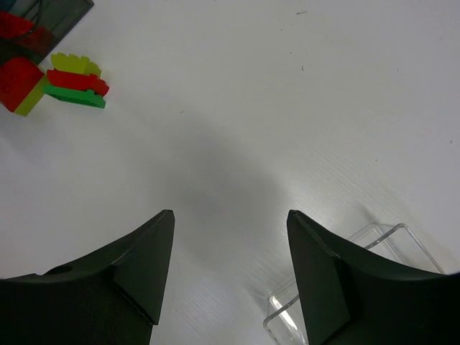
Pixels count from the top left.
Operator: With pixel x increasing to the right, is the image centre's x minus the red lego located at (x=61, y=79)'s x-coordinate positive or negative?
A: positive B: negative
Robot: A: positive
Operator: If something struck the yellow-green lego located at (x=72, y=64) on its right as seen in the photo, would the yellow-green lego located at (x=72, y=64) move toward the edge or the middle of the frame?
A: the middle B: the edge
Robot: B: the edge
